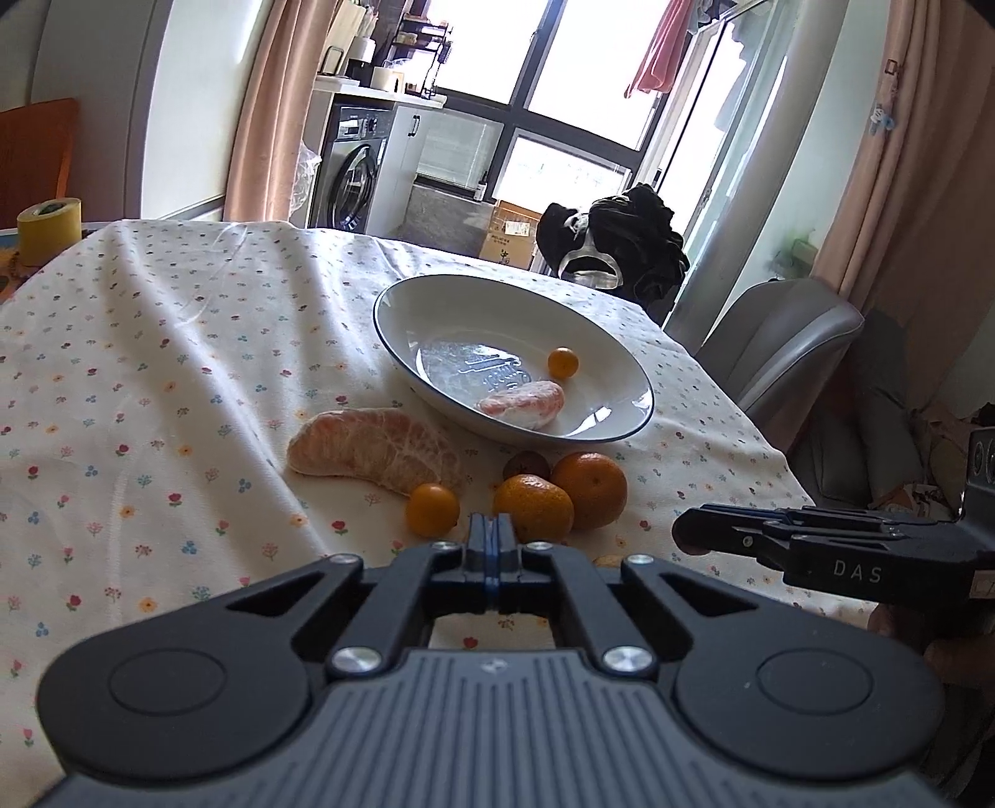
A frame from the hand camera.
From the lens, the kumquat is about 20 centimeters away.
